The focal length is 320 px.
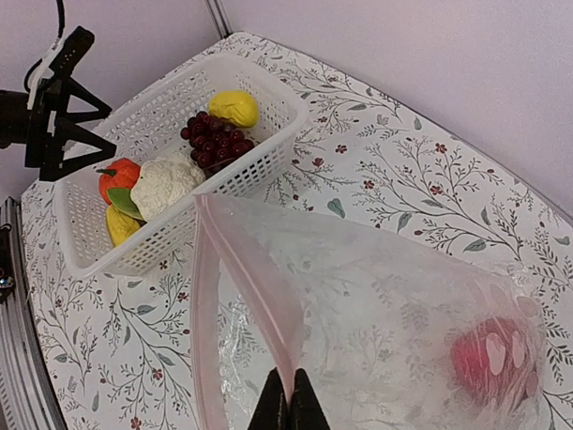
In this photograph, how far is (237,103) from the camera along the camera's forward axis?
1.419 ft

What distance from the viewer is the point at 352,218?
0.389 meters

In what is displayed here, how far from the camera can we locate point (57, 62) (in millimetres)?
233

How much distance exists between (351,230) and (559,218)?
0.294m

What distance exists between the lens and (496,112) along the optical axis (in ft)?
1.150

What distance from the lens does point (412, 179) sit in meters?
0.399

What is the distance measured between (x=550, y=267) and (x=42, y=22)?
3.209 feet

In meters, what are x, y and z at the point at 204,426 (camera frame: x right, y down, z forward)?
(-0.088, 0.228, 0.285)

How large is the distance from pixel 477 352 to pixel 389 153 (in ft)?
0.929

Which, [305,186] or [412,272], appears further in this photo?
[305,186]

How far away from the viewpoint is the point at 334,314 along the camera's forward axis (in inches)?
13.08

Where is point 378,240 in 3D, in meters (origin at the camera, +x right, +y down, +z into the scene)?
(0.108, 0.030, 0.366)

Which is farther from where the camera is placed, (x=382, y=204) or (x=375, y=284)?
(x=382, y=204)

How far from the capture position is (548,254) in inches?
11.92

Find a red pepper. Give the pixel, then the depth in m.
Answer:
(489, 355), 0.263 m

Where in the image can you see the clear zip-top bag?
(385,313)

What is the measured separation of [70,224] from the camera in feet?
1.189

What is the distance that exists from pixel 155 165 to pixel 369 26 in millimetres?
381

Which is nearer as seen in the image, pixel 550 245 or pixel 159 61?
pixel 550 245
